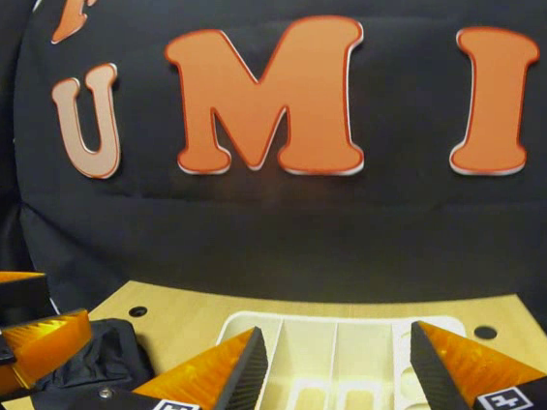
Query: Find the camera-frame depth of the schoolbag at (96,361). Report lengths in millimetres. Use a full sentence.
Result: In this image, the depth of the schoolbag at (96,361) is roughly 427 mm.
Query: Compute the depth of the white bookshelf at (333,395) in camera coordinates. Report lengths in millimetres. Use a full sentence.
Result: Measured from the camera, the white bookshelf at (333,395) is 419 mm away.
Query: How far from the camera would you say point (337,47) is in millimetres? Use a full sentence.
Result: In this image, the depth of point (337,47) is roughly 433 mm.
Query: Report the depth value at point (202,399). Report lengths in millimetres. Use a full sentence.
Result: Along the camera's viewing axis, point (202,399) is 93 mm out.
